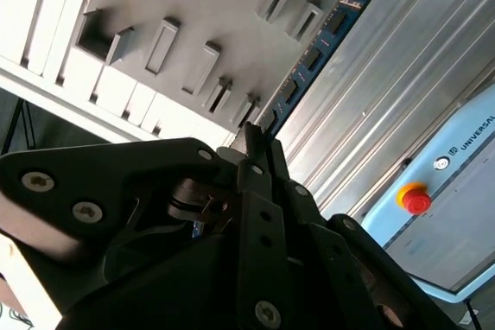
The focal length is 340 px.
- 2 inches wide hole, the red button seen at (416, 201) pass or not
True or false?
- true
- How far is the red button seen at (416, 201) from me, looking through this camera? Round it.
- It's 38 centimeters away.
